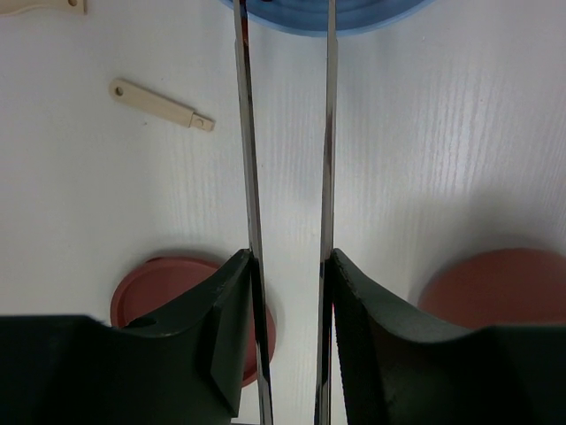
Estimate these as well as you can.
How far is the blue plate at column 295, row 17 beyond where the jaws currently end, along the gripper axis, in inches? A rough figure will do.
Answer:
Roughly 5 in.
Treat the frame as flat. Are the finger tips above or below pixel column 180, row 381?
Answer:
Above.
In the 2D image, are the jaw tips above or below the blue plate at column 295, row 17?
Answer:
Below.
